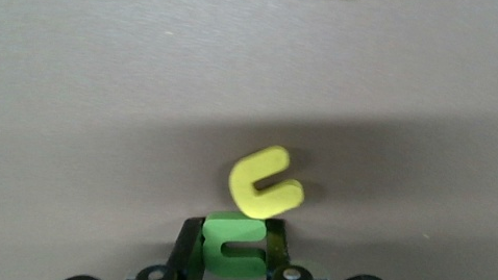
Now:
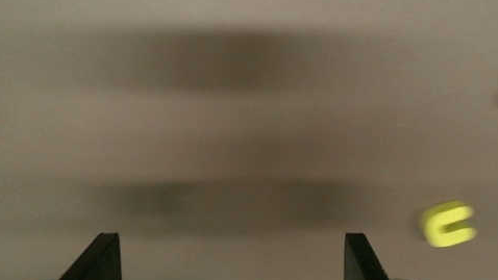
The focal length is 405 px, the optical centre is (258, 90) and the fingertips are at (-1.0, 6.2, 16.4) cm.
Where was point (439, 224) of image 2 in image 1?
[248, 181]
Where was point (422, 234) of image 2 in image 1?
[231, 197]
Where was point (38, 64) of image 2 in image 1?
out of view
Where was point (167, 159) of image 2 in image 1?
out of view
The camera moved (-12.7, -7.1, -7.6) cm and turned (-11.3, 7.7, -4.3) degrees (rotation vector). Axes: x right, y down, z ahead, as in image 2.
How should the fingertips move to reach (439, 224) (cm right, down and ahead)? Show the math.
In image 1: (248, 181)
Lens distortion: small
Without the rotation = (248, 181) rotated by (11.3, -7.7, 4.3) degrees = (190, 97)
Disparity in x = 190 − 439 = -249 px
Pixels from centre = 190 − 258 = -68 px
Depth = (focal length × move right − pixels from centre × move ahead) ÷ disparity = (405 × (-12.7) − (-68) × (-7.6)) ÷ (-249) = (-5143.5 − 516.8) ÷ (-249) = -5660.3 ÷ (-249) = 22.7 cm
Right of the camera ≈ 10.3 cm
Down from the camera ≈ 7.6 cm
Offset = (right, down, depth) − fingertips = (10.3, 7.6, 22.7) − (-1.0, 6.2, 16.4) = (11.3, 1.4, 6.3) cm
Is that point where the fingertips would close? no
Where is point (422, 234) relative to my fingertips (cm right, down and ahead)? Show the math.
In image 1: (231, 197)
Lens distortion: small
Without the rotation = (231, 197) rotated by (11.3, -7.7, 4.3) degrees = (172, 112)
Disparity in x = 172 − 422 = -250 px
Pixels from centre = 172 − 258 = -86 px
Depth = (focal length × move right − pixels from centre × move ahead) ÷ disparity = (405 × (-12.7) − (-86) × (-7.6)) ÷ (-250) = (-5143.5 − 653.6) ÷ (-250) = -5797.1 ÷ (-250) = 23.2 cm
Right of the camera = (x − centre x) × depth ÷ focal length = (422 − 258) × 23.2 ÷ 405 = 9.4 cm
Down from the camera = (y − centre y) × depth ÷ focal length = (234 − 90) × 23.2 ÷ 405 = 8.2 cm
Offset = (right, down, depth) − fingertips = (9.4, 8.2, 23.2) − (-1.0, 6.2, 16.4) = (10.4, 2.0, 6.8) cm
Is that point where the fingertips would close? no
